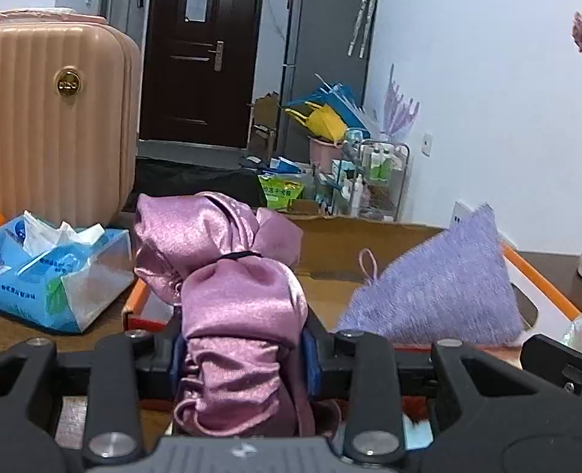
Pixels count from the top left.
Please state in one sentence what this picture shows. The picture shows black gripper fingers at a bundle of shiny fabric, with a shallow box and other household items behind it.
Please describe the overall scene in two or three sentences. The scene is an indoor room viewed from a gripper-mounted camera, with black ribbed fingers along the bottom edge. A shiny mauve fabric bundle is in front of a shallow box, with a purple piece of fabric at the right and a blue packet at the left. A suitcase-like ribbed object, a dark door and a pale wall are visible in the background.
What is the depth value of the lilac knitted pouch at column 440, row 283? Approx. 0.9 feet
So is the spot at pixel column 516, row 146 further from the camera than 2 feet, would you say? Yes
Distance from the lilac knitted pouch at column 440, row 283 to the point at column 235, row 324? Approx. 0.7 feet
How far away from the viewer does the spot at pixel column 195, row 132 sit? Approx. 14.9 feet
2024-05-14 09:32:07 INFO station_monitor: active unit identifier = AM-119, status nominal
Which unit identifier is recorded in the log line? The recorded unit identifier is AM-119.
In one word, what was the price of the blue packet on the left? Unknown
